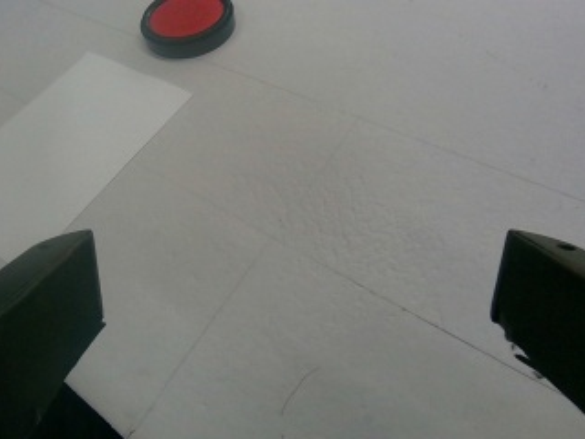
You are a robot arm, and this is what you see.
Q: Which one is more distant from the lens: the disc seen at (187, 22) or the paper seen at (59, 152)?
A: Looks like the disc.
Q: Okay, the surface at (24, 85) versus the surface at (192, 330): which one's closer to the camera?
A: The surface at (192, 330) is closer.
Q: How much distance separates the camera from the surface at (423, 224) in cm?
A: I'd estimate 19.9 cm.
Q: What depth does the camera see the surface at (532, 74) at in cm?
A: 24.5 cm, roughly.
Q: Report the depth value at the surface at (148, 412). I need it in cm.
A: The camera is 16.1 cm from the surface at (148, 412).
